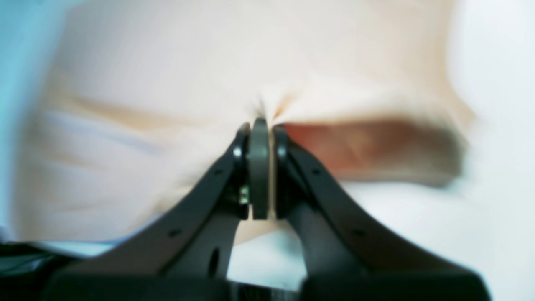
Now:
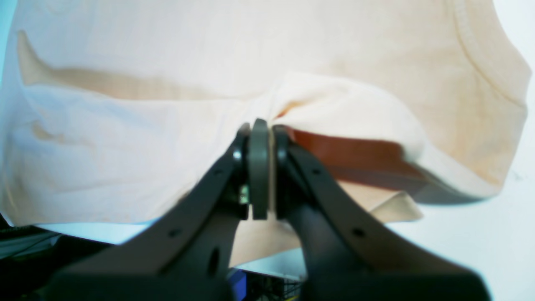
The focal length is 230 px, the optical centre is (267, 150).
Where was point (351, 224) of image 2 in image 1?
on the gripper
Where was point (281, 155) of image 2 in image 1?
on the gripper
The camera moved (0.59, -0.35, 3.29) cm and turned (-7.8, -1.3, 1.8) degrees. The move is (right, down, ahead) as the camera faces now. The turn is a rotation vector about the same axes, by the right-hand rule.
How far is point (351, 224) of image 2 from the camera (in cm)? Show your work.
In image 1: it moves with the camera, so can't triangulate
Depth ≈ 6.1 cm
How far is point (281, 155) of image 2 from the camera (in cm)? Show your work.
In image 1: it moves with the camera, so can't triangulate
Depth ≈ 9.8 cm
